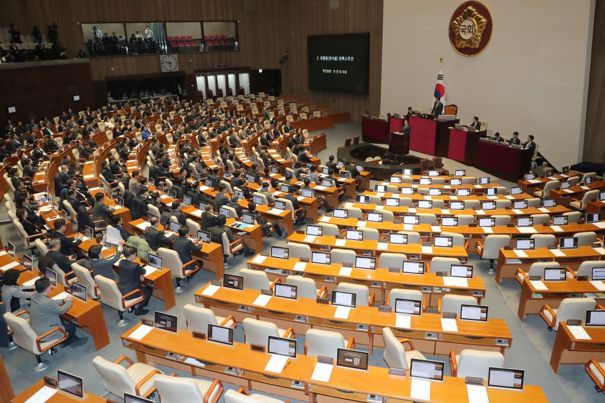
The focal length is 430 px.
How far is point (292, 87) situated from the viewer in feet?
107

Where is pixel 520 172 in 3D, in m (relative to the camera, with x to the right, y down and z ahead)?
(7.94, -1.07, 15.53)

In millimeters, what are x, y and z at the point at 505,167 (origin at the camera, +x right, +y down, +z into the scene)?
(7530, -1266, 15802)

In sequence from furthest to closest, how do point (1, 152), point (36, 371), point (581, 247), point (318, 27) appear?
point (318, 27) → point (1, 152) → point (581, 247) → point (36, 371)

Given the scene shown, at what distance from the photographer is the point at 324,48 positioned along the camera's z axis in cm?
2805

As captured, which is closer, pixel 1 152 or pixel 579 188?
pixel 579 188

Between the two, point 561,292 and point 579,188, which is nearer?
point 561,292

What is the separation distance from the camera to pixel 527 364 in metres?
6.68

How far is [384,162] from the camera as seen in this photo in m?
18.8

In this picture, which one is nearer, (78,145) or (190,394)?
(190,394)

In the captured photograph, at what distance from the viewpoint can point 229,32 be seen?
33395 millimetres

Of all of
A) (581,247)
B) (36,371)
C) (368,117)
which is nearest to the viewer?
(36,371)

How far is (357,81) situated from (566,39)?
486 inches

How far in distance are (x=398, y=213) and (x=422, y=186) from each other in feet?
8.81

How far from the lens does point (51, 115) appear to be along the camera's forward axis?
23340 mm

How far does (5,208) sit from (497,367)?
14.7 m

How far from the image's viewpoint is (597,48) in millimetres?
15139

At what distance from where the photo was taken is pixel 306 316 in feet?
21.9

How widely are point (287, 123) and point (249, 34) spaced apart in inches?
465

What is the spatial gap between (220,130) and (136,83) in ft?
41.6

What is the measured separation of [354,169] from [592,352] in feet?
32.5

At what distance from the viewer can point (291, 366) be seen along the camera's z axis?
545 cm

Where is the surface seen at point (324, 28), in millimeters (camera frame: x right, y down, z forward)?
(1465, -11385, 28219)
